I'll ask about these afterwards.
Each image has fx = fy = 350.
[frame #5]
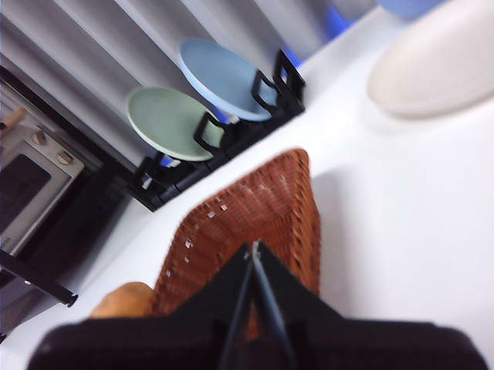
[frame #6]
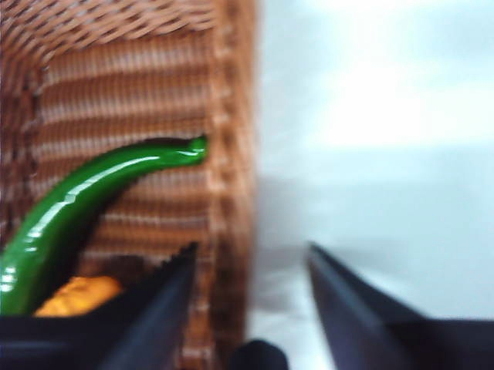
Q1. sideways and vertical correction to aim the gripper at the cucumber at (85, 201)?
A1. Left by 8.3 cm, up by 0.2 cm

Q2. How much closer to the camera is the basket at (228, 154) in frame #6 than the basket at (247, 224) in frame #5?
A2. 31.0 cm

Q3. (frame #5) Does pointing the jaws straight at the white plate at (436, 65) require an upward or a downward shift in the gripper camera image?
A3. Up

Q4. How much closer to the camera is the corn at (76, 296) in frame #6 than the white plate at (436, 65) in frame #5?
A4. 25.0 cm

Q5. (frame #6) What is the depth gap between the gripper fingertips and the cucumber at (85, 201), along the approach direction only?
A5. Approx. 5.2 cm

